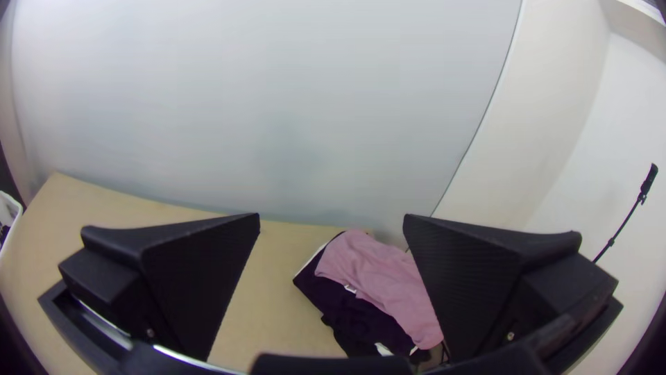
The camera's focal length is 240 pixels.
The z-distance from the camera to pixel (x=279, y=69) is 47.5 centimeters.
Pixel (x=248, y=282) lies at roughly 44.4 centimeters from the camera.
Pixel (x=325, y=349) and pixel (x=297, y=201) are 41.7 centimeters apart.
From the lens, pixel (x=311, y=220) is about 72.8 centimeters away.
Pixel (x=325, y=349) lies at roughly 35.5 centimeters from the camera.
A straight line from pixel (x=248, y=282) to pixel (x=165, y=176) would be 38.1 centimeters long.
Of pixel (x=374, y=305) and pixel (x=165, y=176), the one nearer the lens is pixel (x=374, y=305).
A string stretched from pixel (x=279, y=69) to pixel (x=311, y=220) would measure 46.2 centimeters.
